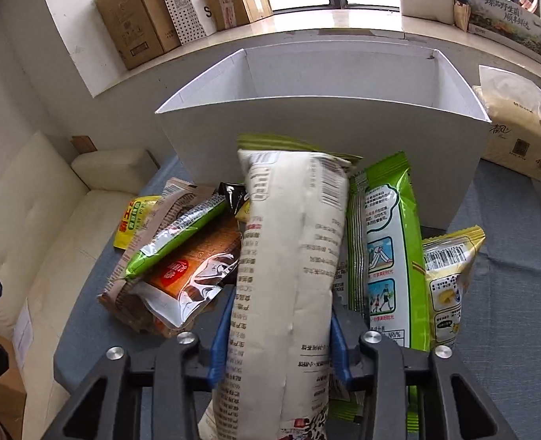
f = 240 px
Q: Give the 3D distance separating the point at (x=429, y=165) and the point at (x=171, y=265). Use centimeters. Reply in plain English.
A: The point at (x=429, y=165) and the point at (x=171, y=265) sit about 20.9cm from each other.
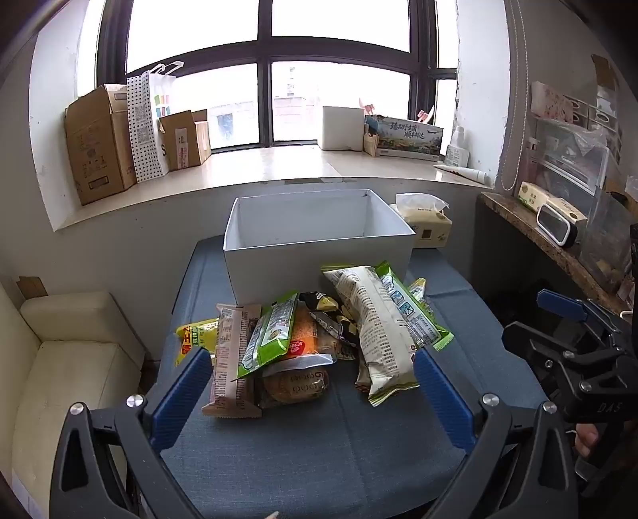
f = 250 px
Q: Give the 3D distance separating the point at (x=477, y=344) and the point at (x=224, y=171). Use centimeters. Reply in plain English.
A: The point at (x=477, y=344) and the point at (x=224, y=171) sit about 73.4cm from each other.
